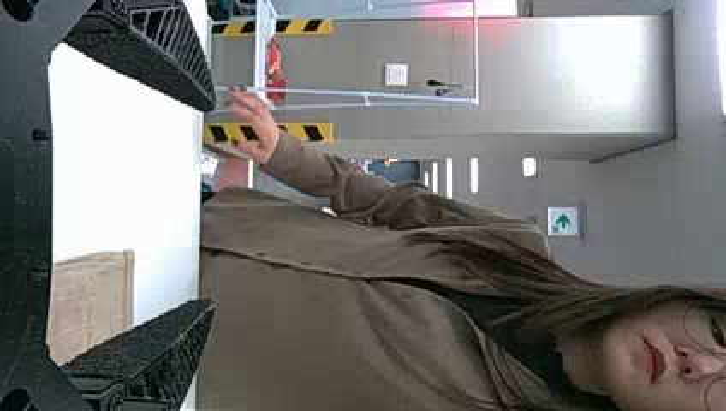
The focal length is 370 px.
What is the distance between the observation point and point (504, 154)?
104.67 inches

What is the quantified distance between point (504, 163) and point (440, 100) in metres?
3.309

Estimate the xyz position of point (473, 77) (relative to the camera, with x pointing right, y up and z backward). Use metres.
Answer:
(0.622, 0.711, -2.085)

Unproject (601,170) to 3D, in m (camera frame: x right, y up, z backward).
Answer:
(1.748, 0.246, -2.695)

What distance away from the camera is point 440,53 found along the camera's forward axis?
2111 mm

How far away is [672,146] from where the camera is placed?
2.033m

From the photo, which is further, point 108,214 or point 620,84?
point 620,84

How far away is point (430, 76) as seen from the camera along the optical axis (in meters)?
2.104

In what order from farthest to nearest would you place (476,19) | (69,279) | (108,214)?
(476,19) > (108,214) > (69,279)

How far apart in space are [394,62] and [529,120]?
82.5cm

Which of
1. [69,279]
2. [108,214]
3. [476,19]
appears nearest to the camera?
[69,279]

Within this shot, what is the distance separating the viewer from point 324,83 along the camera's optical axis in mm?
2138

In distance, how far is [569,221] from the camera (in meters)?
2.926

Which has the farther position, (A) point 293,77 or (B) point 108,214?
(A) point 293,77

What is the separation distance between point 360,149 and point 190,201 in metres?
1.964

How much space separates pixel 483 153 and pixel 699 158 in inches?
45.18

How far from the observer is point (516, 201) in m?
4.470

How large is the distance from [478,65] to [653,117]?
989 mm

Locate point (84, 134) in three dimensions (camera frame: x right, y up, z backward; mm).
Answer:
(-271, 68, -358)

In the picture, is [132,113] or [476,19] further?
[476,19]

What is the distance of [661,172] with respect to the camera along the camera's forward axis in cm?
210.9

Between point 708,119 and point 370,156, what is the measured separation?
73.87 inches

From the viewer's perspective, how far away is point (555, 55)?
2055 millimetres
